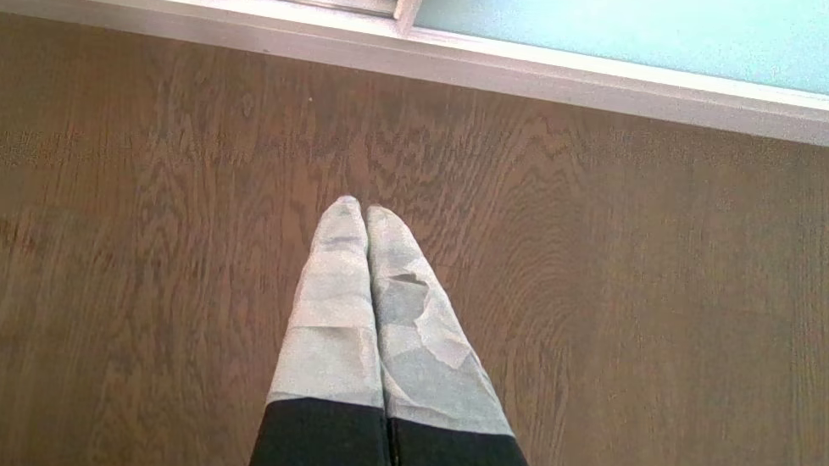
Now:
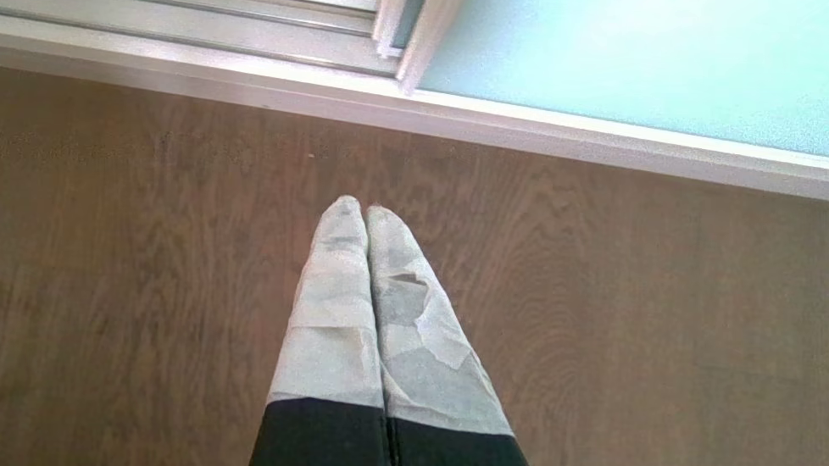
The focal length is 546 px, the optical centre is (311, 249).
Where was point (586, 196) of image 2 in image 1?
[580, 139]
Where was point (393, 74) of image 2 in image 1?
[390, 14]
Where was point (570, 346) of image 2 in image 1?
[564, 283]
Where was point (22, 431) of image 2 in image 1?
[27, 366]
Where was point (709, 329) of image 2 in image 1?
[700, 268]
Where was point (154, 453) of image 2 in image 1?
[158, 387]
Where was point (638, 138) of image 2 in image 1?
[629, 75]
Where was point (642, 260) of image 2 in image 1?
[634, 201]
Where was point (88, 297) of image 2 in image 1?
[92, 236]
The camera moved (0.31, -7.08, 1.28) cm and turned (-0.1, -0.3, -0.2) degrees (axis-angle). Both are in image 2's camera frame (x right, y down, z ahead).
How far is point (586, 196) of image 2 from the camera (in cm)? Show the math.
Same point in image 1: (580, 139)
Lens distortion: small
Corrected for the turn = (580, 139) rotated by (0.1, 0.3, 0.2) degrees = (584, 139)
Disparity in y = 139 - 196 = -57 px
Pixels from centre = 139 - 249 = -110 px
Depth = (focal length × move down - pixels from centre × move ahead) / disparity = (546 × (-7.08) - (-110) × 1.28) / (-57) = (-3865.68 - (-140.8)) / (-57) = -3724.88 / (-57) = 65.3 cm
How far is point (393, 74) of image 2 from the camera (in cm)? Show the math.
Same point in image 1: (390, 14)
Lens distortion: small
Corrected for the turn = (390, 14) rotated by (0.1, 0.3, 0.2) degrees = (394, 13)
Disparity in y = 13 - 74 = -61 px
Pixels from centre = 13 - 249 = -236 px
Depth = (focal length × move down - pixels from centre × move ahead) / disparity = (546 × (-7.08) - (-236) × 1.28) / (-61) = (-3865.68 - (-302.08)) / (-61) = -3563.6 / (-61) = 58.4 cm
